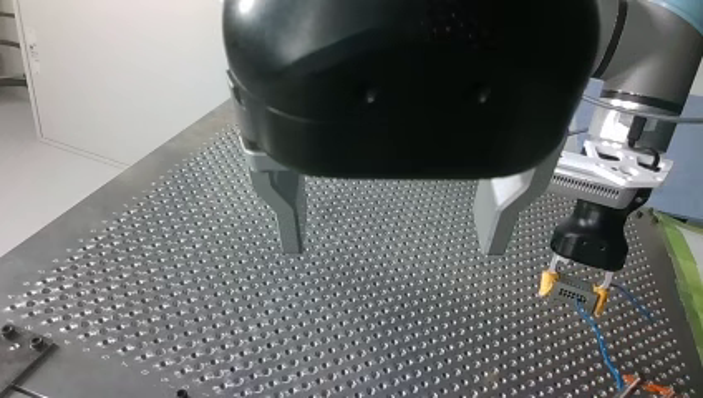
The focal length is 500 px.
1. Please estimate how far point (640, 166) lies from point (415, 332).
[1] 11.1 in [2] 7.8 in [3] 22.4 in [4] 15.8 in
1
2. please estimate depth for point (150, 294)
[1] 21.0 in [2] 35.5 in [3] 12.4 in
1
3. Given point (357, 188) and point (640, 166), return the one closer to the camera.
[1] point (357, 188) [2] point (640, 166)
2
4. Say the depth of point (231, 106).
[1] 36.4 in [2] 69.2 in
1
